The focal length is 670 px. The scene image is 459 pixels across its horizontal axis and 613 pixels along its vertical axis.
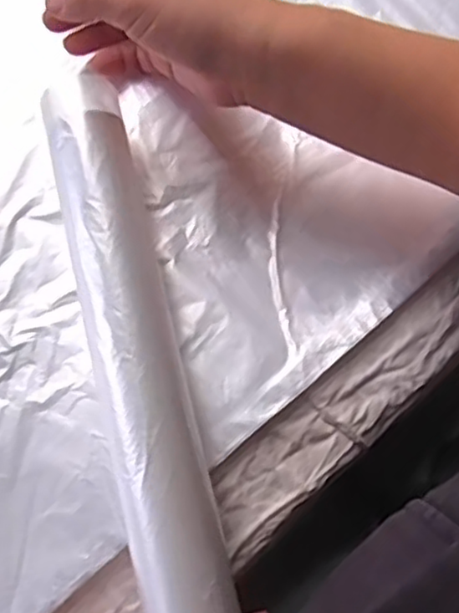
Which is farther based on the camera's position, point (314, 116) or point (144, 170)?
point (144, 170)

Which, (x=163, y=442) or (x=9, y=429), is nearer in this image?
(x=163, y=442)

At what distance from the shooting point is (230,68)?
0.300 metres

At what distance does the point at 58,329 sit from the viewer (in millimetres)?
337

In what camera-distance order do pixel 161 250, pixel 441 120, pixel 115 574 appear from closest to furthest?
pixel 441 120
pixel 115 574
pixel 161 250

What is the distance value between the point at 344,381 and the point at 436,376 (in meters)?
0.052

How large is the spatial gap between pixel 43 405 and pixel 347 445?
0.502ft

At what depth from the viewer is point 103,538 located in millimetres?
309

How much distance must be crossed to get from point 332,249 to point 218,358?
0.085 m

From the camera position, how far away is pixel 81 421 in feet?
1.067

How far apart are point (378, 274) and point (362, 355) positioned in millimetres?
44

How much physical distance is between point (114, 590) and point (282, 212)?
8.09 inches

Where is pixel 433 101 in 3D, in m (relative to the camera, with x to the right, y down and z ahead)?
(0.088, -0.088, 0.281)

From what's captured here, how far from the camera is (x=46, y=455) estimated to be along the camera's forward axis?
12.61 inches

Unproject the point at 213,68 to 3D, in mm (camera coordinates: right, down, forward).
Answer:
(-7, -110, 302)

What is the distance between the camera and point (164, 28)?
0.958 ft

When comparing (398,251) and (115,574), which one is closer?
(115,574)

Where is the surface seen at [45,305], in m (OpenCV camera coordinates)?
(-0.094, -0.001, 0.339)

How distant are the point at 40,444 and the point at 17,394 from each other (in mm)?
27

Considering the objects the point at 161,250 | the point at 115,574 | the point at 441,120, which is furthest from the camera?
the point at 161,250

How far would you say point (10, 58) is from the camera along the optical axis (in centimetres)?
36.5

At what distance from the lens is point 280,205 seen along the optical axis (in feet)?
1.187

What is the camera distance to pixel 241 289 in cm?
34.6
